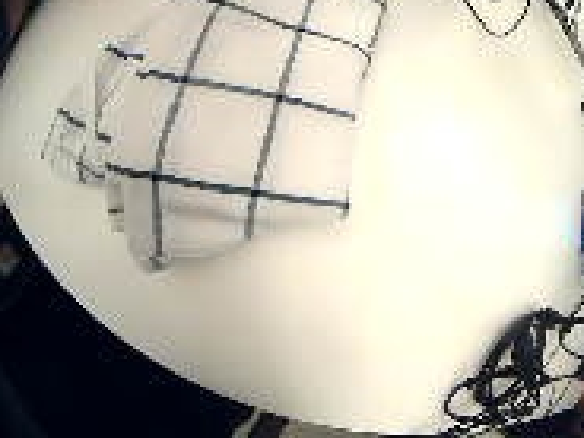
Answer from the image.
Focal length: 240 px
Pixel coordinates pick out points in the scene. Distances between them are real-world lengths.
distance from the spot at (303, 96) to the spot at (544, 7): 53.3 centimetres
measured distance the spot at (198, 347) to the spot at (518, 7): 57.9 centimetres
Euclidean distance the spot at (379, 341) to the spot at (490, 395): 24.4 centimetres
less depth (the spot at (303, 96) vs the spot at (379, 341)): The spot at (303, 96)
